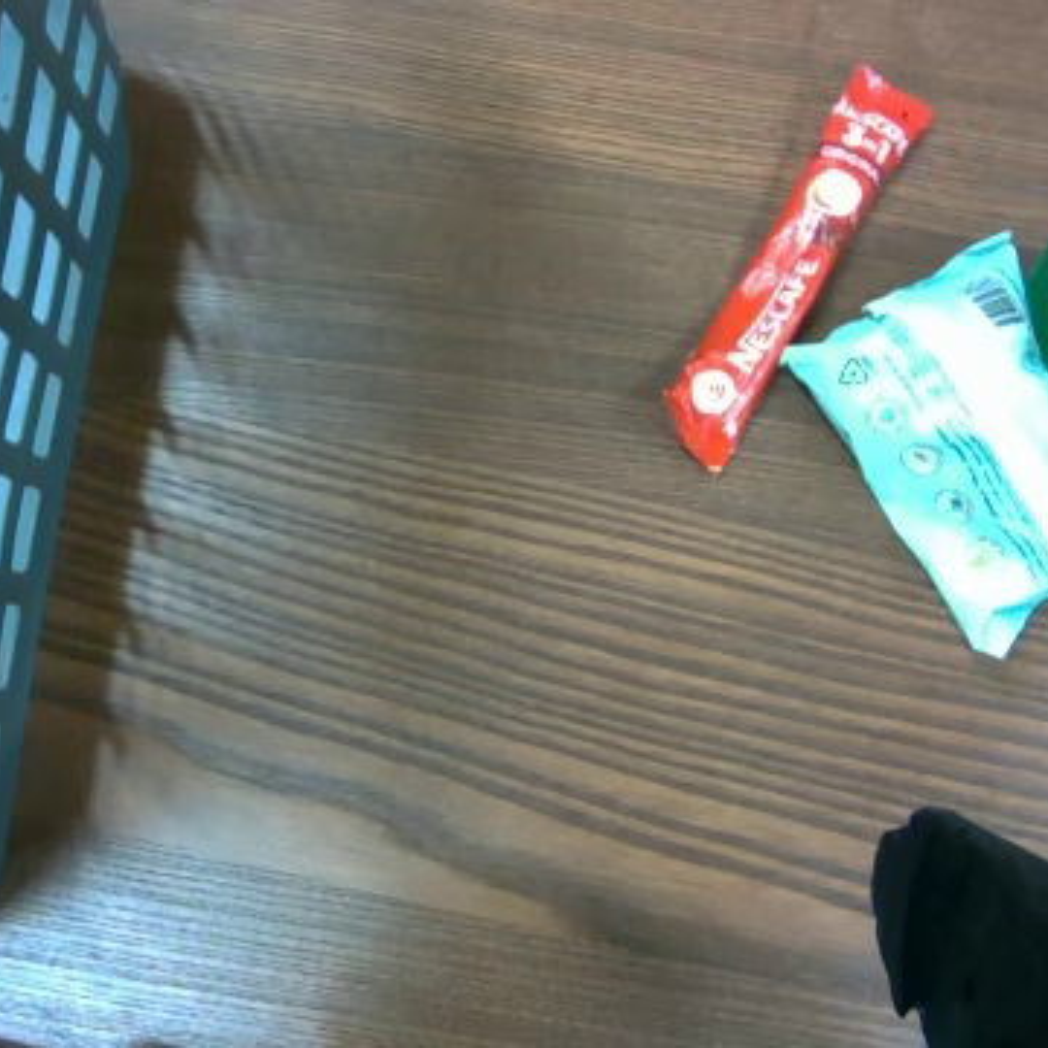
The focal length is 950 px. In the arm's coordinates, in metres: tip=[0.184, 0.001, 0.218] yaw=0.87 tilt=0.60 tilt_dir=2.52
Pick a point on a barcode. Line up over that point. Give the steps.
Barcode: pixel (988, 292)
Going straight down, the gripper lands at: (475, 717)
Error right in the image: about 0.164 m
Error up in the image: about 0.139 m
Image right, in the arm's axes = (cos(yaw), sin(yaw)) = (cos(0.87), sin(0.87)) = (0.645, 0.764)
Image up, in the arm's axes = (-sin(yaw), cos(yaw)) = (-0.764, 0.645)
Move = error right * image right + error up * image up = 0.164 * (0.645, 0.764) + 0.139 * (-0.764, 0.645) = (0.000, 0.215) m
New position = tip + move = (0.184, 0.001) + (0.000, 0.215) = (0.184, 0.216) m
Length of the move = sqrt(0.000^2 + 0.215^2) = 0.215 m
Lined up before the move (within 0.02 m)? 0.215 >= 0.02, so no
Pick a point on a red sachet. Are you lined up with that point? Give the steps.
Red sachet: pixel (880, 120)
Going straight down, the gripper lands at: (475, 717)
Error right in the image: about 0.142 m
Error up in the image: about 0.211 m
Image right, in the arm's axes = (cos(yaw), sin(yaw)) = (cos(0.87), sin(0.87)) = (0.645, 0.764)
Image up, in the arm's axes = (-sin(yaw), cos(yaw)) = (-0.764, 0.645)
Move = error right * image right + error up * image up = 0.142 * (0.645, 0.764) + 0.211 * (-0.764, 0.645) = (-0.070, 0.245) m
New position = tip + move = (0.184, 0.001) + (-0.070, 0.245) = (0.114, 0.246) m
Length of the move = sqrt((-0.070)^2 + 0.245^2) = 0.255 m
Lined up (within 0.02 m)? 0.255 >= 0.02, so no
